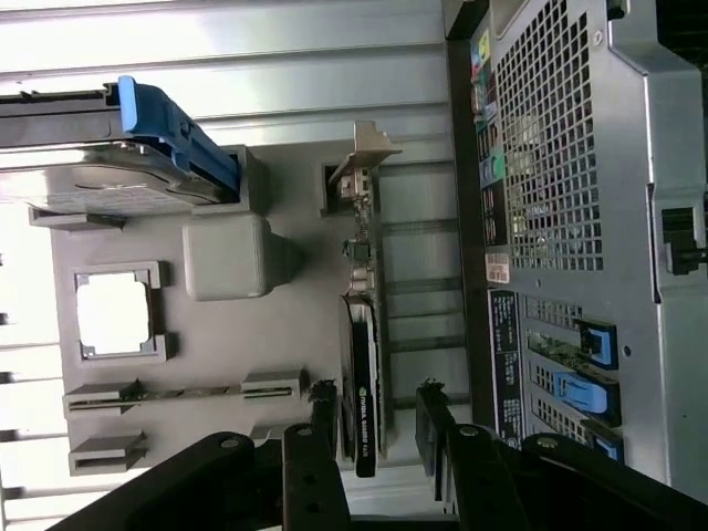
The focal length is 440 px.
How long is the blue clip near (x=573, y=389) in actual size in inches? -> 0.9
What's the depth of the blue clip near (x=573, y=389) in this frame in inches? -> 6.6
